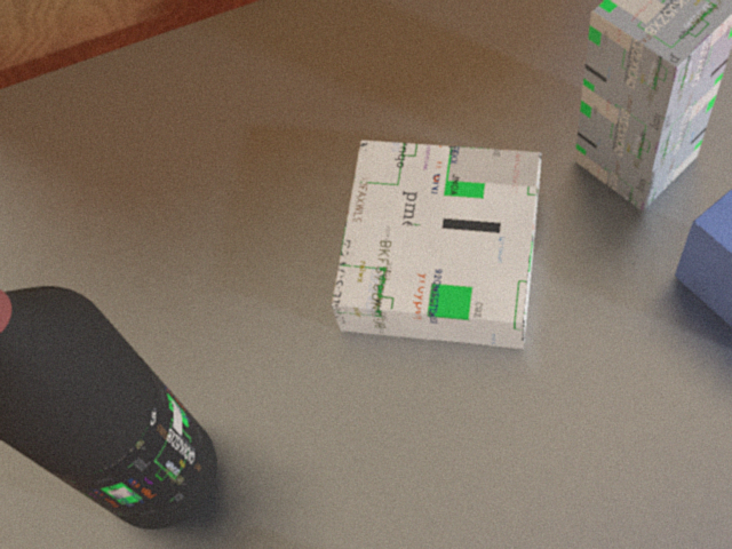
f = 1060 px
Prompt: Estimate depth: the box near (650, 90). [m]
Response: 0.697

Prompt: Point (66, 44) vs point (493, 301): is the first one farther from the camera?
Response: yes

Prompt: Work out how far point (373, 496) is from the camera's viewpoint. [m]
Response: 0.755

